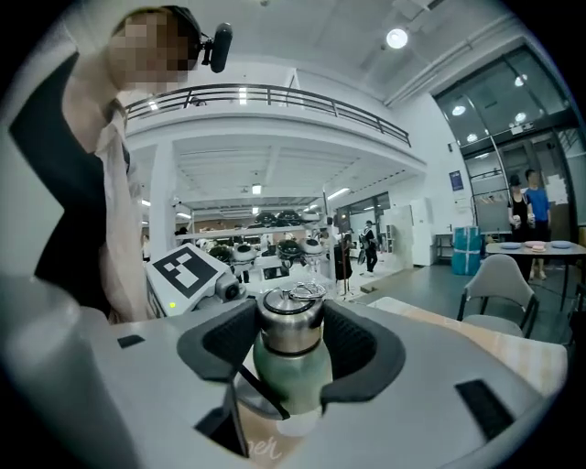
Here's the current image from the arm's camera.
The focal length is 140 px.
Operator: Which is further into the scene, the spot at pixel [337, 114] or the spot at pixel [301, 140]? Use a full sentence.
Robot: Between the spot at pixel [337, 114] and the spot at pixel [301, 140], the greater distance from the camera belongs to the spot at pixel [337, 114].
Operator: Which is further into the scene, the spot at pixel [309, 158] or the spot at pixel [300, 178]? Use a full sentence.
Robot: Between the spot at pixel [309, 158] and the spot at pixel [300, 178], the greater distance from the camera belongs to the spot at pixel [300, 178].
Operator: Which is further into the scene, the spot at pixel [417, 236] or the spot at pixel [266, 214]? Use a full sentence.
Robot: Between the spot at pixel [417, 236] and the spot at pixel [266, 214], the greater distance from the camera belongs to the spot at pixel [417, 236].
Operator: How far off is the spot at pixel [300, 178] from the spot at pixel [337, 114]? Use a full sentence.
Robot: In the real scene, the spot at pixel [337, 114] and the spot at pixel [300, 178] are separated by 1.89 metres, point to point.
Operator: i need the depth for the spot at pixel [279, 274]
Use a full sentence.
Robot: Seen from the camera, the spot at pixel [279, 274] lies at a depth of 2.84 metres.
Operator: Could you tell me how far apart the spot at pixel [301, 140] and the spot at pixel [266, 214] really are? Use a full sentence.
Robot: The estimated distance from the spot at pixel [266, 214] to the spot at pixel [301, 140] is 1.20 metres.
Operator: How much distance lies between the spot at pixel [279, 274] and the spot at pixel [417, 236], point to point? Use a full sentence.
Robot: Measured in 3D, the distance from the spot at pixel [279, 274] to the spot at pixel [417, 236] is 3.52 metres.
